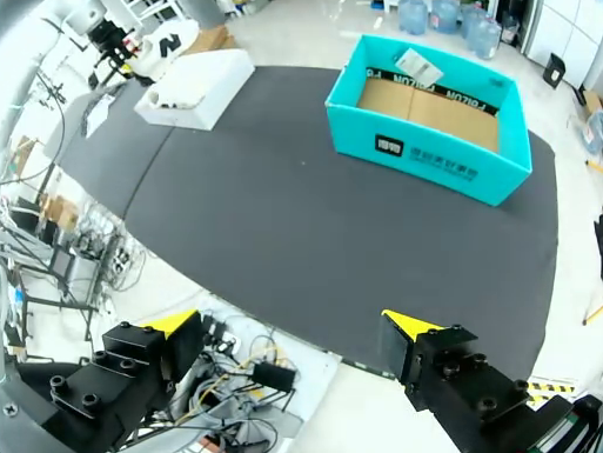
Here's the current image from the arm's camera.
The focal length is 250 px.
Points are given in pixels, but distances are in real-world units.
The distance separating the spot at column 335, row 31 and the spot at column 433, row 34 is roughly 1010mm.
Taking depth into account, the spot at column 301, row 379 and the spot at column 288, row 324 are 744mm apart.
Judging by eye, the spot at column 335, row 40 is 1860mm from the camera.
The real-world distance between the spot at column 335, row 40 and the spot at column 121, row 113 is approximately 1950mm.
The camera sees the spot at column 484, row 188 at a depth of 400mm.
